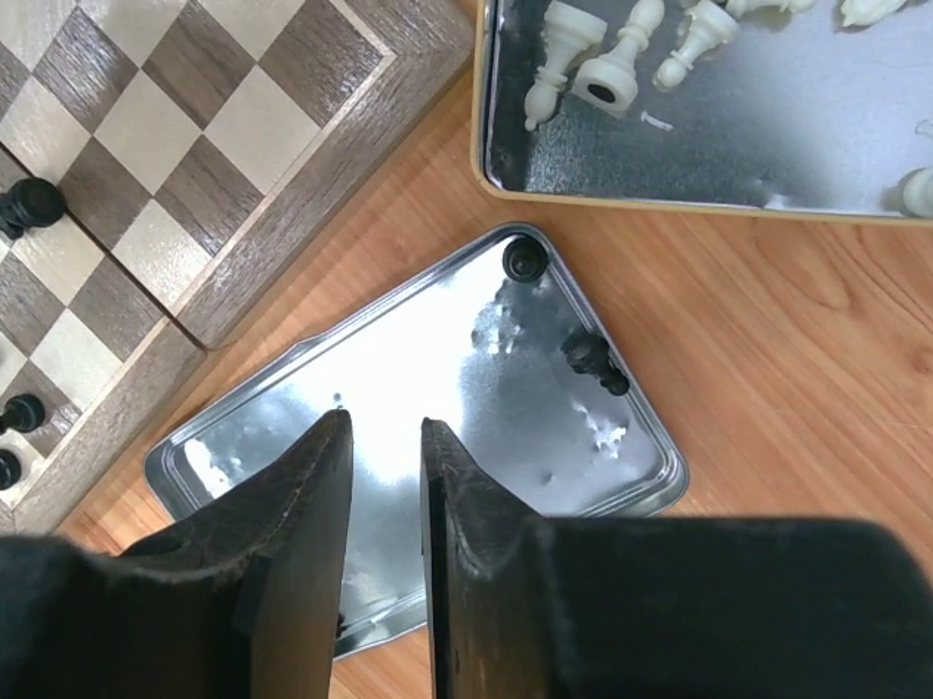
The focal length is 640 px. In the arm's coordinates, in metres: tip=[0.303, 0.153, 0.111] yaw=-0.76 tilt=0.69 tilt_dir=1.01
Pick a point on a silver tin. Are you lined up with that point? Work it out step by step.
Silver tin: pixel (425, 355)
Where the gripper would land if lowered vertically: (436, 348)
Offset right in the picture ~ -0.004 m
Offset up in the picture ~ -0.003 m
Picture right, in the arm's axes = (cos(yaw), sin(yaw)) = (cos(-0.76), sin(-0.76)) = (0.725, -0.689)
Picture up, in the arm's axes = (-sin(yaw), cos(yaw)) = (0.689, 0.725)
Move = offset right * picture right + offset up * picture up = -0.004 * (0.725, -0.689) + (-0.003) * (0.689, 0.725) = (-0.005, 0.001) m
Target = tip + move = (0.303, 0.153) + (-0.005, 0.001) = (0.298, 0.154) m
Length of the move = sqrt((-0.005)**2 + 0.001**2) = 0.005 m
Lined up (within 0.02 m)? 0.005 < 0.02, so yes
